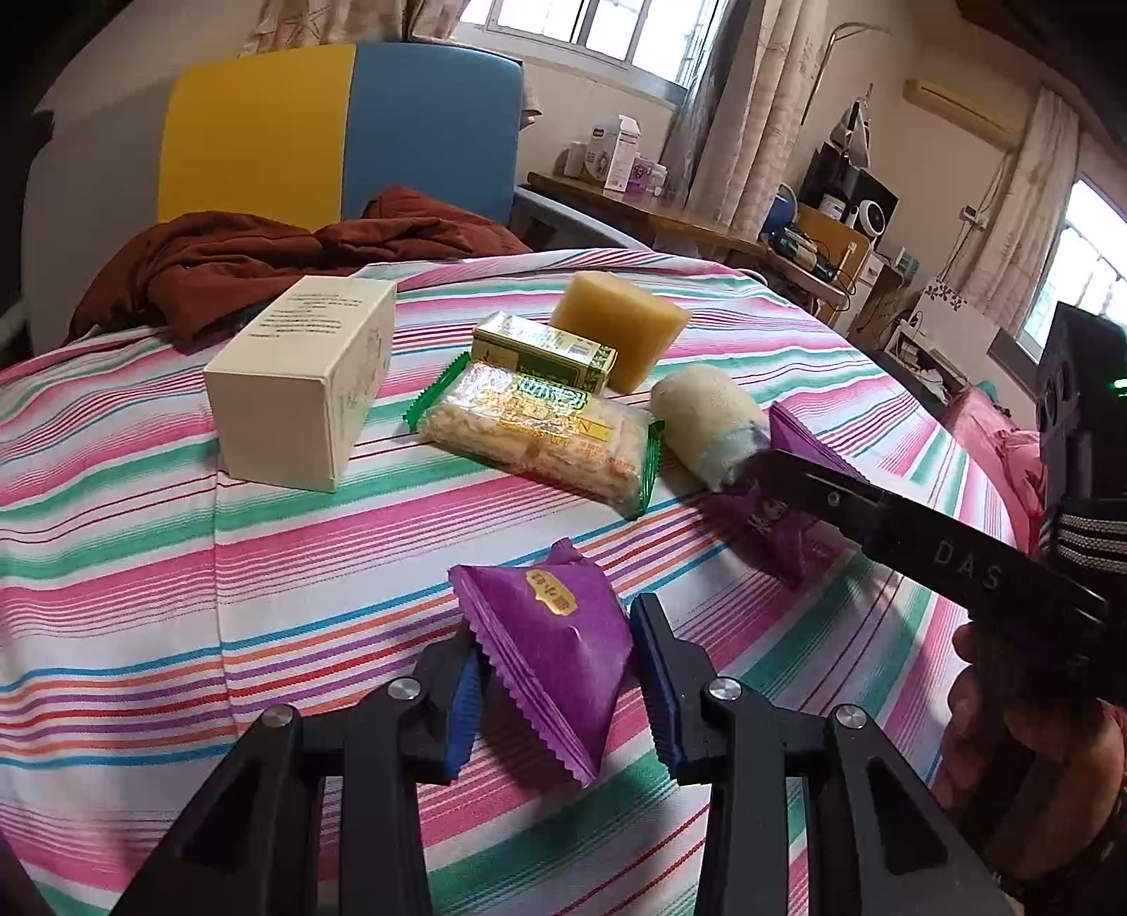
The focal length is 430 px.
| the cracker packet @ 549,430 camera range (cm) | 17.7 |
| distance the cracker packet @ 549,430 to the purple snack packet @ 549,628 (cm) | 10.1 |
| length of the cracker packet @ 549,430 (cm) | 10.9 |
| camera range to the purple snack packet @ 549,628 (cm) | 9.2 |
